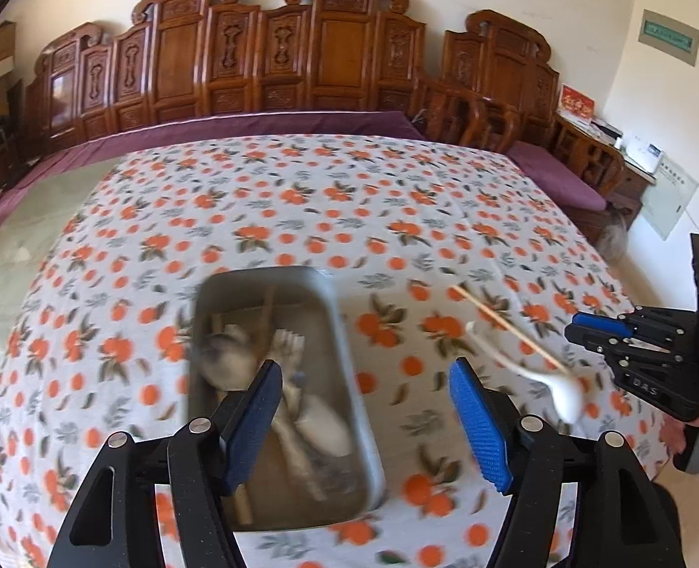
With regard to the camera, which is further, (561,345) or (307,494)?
(561,345)

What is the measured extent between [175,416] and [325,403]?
13.3 cm

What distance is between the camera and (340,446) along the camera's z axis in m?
0.210

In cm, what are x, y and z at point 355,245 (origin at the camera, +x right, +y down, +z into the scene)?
(0.7, -4.9, 38.3)

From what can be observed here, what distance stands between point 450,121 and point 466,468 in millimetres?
981

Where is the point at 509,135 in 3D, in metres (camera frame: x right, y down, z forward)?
(0.473, -0.450, 0.749)

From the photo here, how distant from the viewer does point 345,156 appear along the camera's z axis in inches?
22.10

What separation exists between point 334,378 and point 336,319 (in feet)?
0.174

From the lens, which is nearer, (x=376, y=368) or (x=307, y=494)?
(x=307, y=494)

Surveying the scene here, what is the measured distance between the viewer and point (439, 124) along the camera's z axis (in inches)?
36.68

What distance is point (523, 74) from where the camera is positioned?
1.078 m

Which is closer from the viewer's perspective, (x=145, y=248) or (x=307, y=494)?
(x=307, y=494)

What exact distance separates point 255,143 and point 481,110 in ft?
1.997

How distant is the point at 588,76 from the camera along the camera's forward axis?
106.9 centimetres

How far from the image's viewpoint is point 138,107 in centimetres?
94.8

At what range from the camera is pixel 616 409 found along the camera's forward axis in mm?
241

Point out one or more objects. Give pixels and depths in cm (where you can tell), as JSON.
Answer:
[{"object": "orange-print tablecloth", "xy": [318, 206], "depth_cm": 43.3}, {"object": "metal spoon", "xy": [221, 361], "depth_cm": 22.6}, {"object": "fork", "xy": [288, 346], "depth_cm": 25.2}, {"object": "white spoon", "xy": [542, 378], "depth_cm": 25.9}, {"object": "single chopstick", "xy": [508, 326], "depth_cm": 31.4}, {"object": "metal tray", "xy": [352, 425]}]

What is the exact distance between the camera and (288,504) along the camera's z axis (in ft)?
0.598
